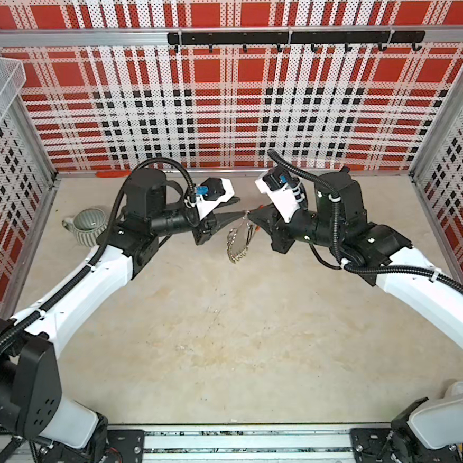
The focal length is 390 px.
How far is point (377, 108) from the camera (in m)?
1.114
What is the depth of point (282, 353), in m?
0.876
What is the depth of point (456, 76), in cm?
102.4
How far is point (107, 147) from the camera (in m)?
1.231
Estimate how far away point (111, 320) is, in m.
0.932
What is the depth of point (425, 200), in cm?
122.9
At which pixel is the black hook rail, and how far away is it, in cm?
(244, 40), 91.0 cm
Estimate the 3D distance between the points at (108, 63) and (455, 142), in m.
0.978
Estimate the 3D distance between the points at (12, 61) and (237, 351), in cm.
85.1
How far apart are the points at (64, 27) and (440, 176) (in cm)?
111.8
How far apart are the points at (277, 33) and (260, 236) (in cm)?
52.3
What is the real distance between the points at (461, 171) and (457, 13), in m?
0.408
